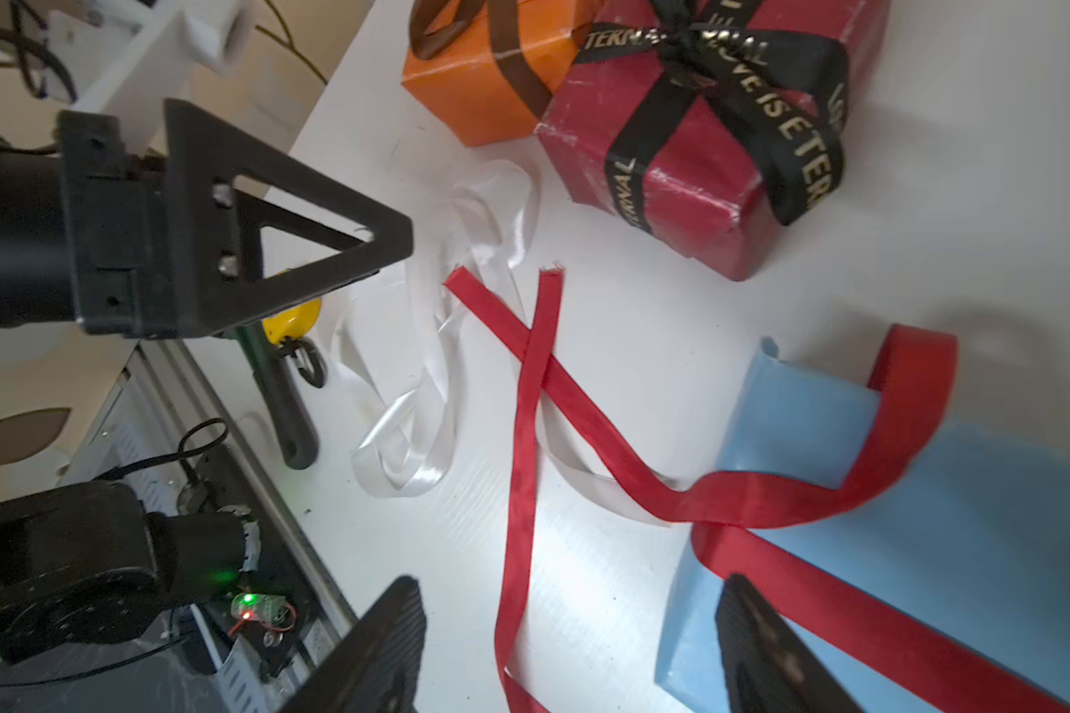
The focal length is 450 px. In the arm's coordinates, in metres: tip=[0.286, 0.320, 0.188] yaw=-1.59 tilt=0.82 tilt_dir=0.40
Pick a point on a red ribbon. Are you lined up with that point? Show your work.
Red ribbon: pixel (970, 687)
Going straight down, the gripper lands at: (692, 525)
Gap right in the image ≈ 0.094 m
Gap up in the image ≈ -0.035 m
Image right, in the arm's axes = (cos(yaw), sin(yaw)) = (cos(-1.59), sin(-1.59)) = (-0.019, -1.000)
Image up, in the arm's axes = (-sin(yaw), cos(yaw)) = (1.000, -0.019)
Move = gap right × image right + gap up × image up = 0.094 × (-0.019, -1.000) + (-0.035) × (1.000, -0.019) = (-0.037, -0.093) m
New position = tip + move = (0.286, 0.320) + (-0.037, -0.093) = (0.249, 0.227) m
Distance to move = √((-0.037)² + (-0.093)²) = 0.100 m
Lined up (within 0.02 m)? 0.100 ≥ 0.02, so no
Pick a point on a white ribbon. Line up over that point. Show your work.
White ribbon: pixel (478, 231)
Going straight down, the gripper lands at: (692, 525)
Gap right in the image ≈ -0.150 m
Gap up in the image ≈ 0.198 m
Image right, in the arm's axes = (cos(yaw), sin(yaw)) = (cos(-1.59), sin(-1.59)) = (-0.019, -1.000)
Image up, in the arm's axes = (-sin(yaw), cos(yaw)) = (1.000, -0.019)
Move = gap right × image right + gap up × image up = -0.150 × (-0.019, -1.000) + 0.198 × (1.000, -0.019) = (0.201, 0.146) m
New position = tip + move = (0.286, 0.320) + (0.201, 0.146) = (0.487, 0.466) m
Distance to move = √(0.201² + 0.146²) = 0.248 m
Lined up already (within 0.02 m)? 0.248 ≥ 0.02, so no
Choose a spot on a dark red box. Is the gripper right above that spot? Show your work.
Dark red box: pixel (710, 217)
Going straight down, the gripper lands at: (692, 525)
Gap right in the image ≈ 0.028 m
Gap up in the image ≈ 0.139 m
Image right, in the arm's axes = (cos(yaw), sin(yaw)) = (cos(-1.59), sin(-1.59)) = (-0.019, -1.000)
Image up, in the arm's axes = (-sin(yaw), cos(yaw)) = (1.000, -0.019)
Move = gap right × image right + gap up × image up = 0.028 × (-0.019, -1.000) + 0.139 × (1.000, -0.019) = (0.138, -0.031) m
New position = tip + move = (0.286, 0.320) + (0.138, -0.031) = (0.424, 0.289) m
Distance to move = √(0.138² + (-0.031)²) = 0.141 m
Lined up (within 0.02 m)? 0.141 ≥ 0.02, so no
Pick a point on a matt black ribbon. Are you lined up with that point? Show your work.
Matt black ribbon: pixel (729, 64)
Going straight down, the gripper lands at: (692, 525)
Gap right in the image ≈ 0.043 m
Gap up in the image ≈ 0.195 m
Image right, in the arm's axes = (cos(yaw), sin(yaw)) = (cos(-1.59), sin(-1.59)) = (-0.019, -1.000)
Image up, in the arm's axes = (-sin(yaw), cos(yaw)) = (1.000, -0.019)
Move = gap right × image right + gap up × image up = 0.043 × (-0.019, -1.000) + 0.195 × (1.000, -0.019) = (0.194, -0.047) m
New position = tip + move = (0.286, 0.320) + (0.194, -0.047) = (0.480, 0.273) m
Distance to move = √(0.194² + (-0.047)²) = 0.200 m
Lined up (within 0.02 m)? 0.200 ≥ 0.02, so no
